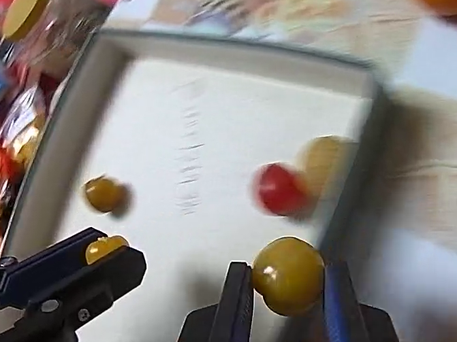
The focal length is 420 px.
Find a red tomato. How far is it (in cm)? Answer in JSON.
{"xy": [278, 186], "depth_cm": 17.8}
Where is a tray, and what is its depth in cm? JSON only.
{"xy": [180, 115], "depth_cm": 24.1}
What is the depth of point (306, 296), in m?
0.117
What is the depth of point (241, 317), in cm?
9.8
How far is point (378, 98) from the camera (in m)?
0.165
